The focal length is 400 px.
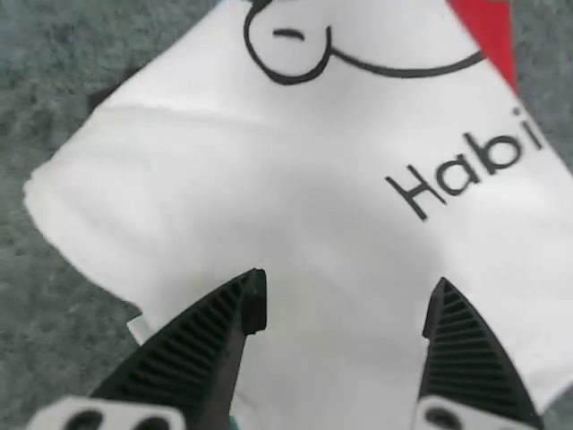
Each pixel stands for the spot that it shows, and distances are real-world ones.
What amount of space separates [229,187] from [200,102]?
0.031 m

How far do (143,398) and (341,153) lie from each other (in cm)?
9.6

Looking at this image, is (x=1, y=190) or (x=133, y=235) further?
(x=1, y=190)

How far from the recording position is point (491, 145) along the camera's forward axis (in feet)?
0.458

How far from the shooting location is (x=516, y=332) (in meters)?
0.144

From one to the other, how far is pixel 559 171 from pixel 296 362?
0.111 m

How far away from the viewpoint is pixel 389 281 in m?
0.142

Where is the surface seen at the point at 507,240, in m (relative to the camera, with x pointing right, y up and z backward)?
(0.074, -0.009, -0.143)

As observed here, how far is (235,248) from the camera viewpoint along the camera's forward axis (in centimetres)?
13.7

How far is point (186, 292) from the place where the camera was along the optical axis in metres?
0.134

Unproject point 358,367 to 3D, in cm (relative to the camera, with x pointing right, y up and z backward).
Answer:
(2.2, -5.3, -14.2)

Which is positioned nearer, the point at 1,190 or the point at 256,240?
the point at 256,240

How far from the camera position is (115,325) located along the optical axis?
0.577ft

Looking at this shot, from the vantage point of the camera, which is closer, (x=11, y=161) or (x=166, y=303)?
(x=166, y=303)

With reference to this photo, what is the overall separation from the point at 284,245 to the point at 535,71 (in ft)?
0.632

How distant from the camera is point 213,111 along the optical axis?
13.8 centimetres

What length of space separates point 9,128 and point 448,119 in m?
0.186

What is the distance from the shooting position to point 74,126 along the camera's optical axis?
0.185 m

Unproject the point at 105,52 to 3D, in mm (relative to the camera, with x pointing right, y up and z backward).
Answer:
(-91, 77, -193)

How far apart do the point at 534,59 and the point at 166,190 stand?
0.221 m

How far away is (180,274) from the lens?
0.133 m
